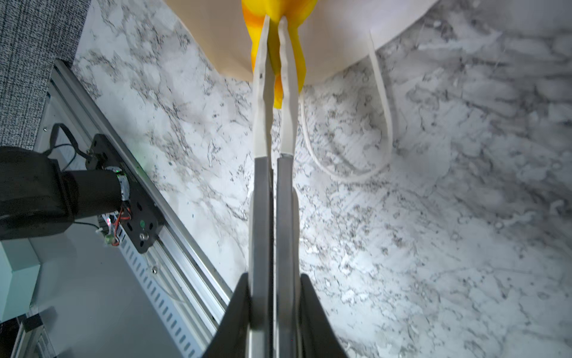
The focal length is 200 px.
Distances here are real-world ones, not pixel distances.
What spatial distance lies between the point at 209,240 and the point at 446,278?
0.24 metres

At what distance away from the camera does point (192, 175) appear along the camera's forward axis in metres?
0.26

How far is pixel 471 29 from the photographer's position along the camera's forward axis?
0.14 m

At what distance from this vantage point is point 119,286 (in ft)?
1.10

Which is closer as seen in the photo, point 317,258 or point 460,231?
point 460,231

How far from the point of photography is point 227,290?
0.24 metres

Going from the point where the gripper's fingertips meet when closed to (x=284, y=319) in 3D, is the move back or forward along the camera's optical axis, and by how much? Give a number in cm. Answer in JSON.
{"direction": "back", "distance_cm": 1.8}

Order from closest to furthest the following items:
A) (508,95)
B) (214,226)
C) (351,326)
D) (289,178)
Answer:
(289,178) < (508,95) < (351,326) < (214,226)

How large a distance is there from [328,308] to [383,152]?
0.15 meters

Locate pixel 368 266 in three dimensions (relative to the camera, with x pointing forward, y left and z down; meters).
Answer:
(0.179, -0.081, 0.079)

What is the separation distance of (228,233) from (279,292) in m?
0.17

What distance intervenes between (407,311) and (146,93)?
39.2cm

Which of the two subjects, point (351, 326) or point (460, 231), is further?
point (351, 326)

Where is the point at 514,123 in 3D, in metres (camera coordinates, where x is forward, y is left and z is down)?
(0.137, -0.163, -0.031)

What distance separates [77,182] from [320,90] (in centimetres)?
32.6

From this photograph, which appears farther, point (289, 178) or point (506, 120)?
point (506, 120)

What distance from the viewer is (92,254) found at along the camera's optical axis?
36.9 centimetres

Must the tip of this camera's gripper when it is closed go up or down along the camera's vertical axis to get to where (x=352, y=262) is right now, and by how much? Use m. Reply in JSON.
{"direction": "down", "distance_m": 0.027}

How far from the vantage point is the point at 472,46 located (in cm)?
14.5

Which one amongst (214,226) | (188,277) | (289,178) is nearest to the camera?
(289,178)

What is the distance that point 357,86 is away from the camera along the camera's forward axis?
17.7 centimetres

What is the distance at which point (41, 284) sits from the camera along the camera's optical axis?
46.6 centimetres

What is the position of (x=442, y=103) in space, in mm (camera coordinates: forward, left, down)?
(153, -126, -49)

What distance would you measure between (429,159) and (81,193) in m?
0.40

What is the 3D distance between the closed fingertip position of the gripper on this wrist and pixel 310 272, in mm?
120

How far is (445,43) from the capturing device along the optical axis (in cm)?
15.1

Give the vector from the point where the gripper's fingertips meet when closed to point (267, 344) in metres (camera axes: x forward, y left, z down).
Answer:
(-0.024, 0.002, 0.006)
